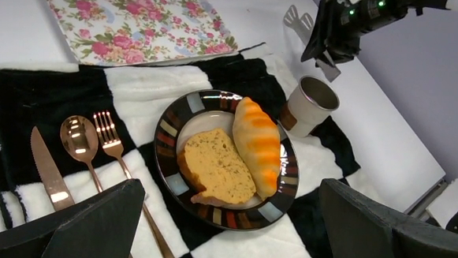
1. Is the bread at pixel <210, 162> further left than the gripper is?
Yes.
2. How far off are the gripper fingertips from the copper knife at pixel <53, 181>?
26.7 centimetres.
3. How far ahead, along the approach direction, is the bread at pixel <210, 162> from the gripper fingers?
16.0 centimetres.
